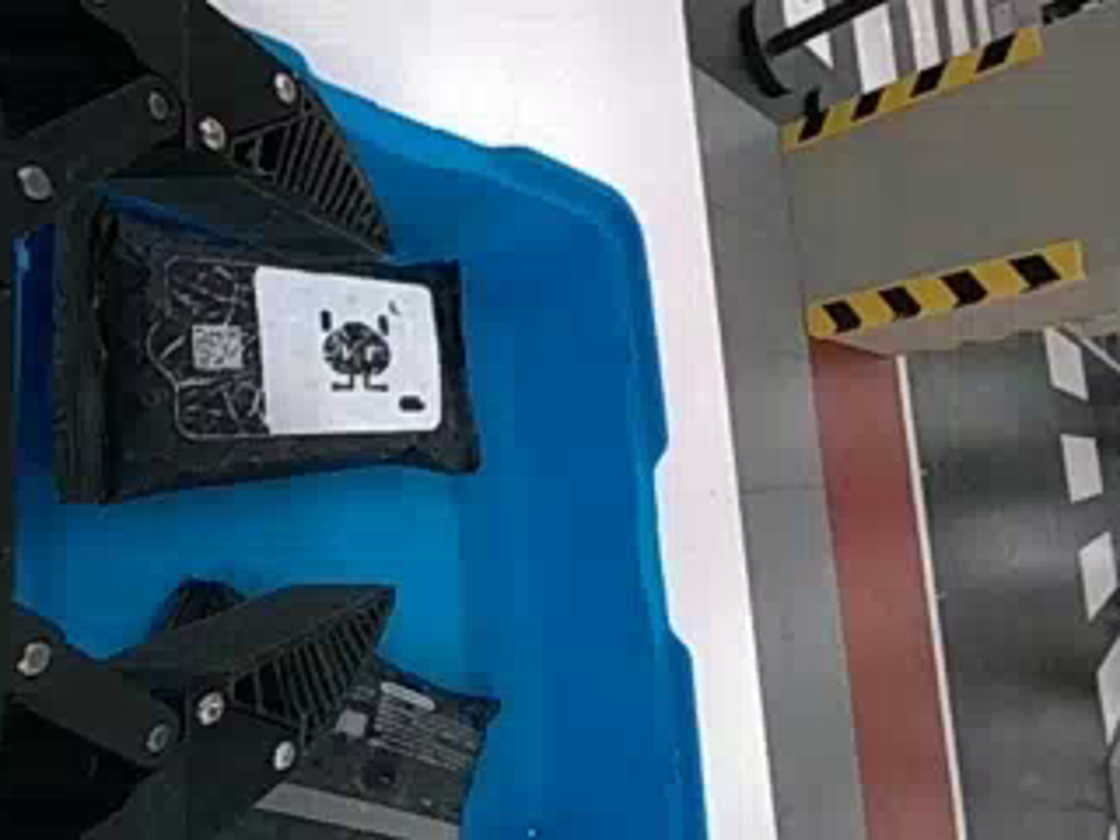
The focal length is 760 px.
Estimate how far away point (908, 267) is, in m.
2.213
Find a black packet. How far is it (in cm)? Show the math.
Location: (236, 372)
Opposite edges: (58, 352), (460, 333)
Span in the image = sqrt((460 - 58)^2 + (352 - 333)^2) = 402 px
Physical span: about 12.8 cm
Distance from the camera = focal length * physical span / span in the image = 760 * 12.8 / 402 = 24.2 cm
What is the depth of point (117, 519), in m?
0.229
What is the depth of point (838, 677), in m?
2.254
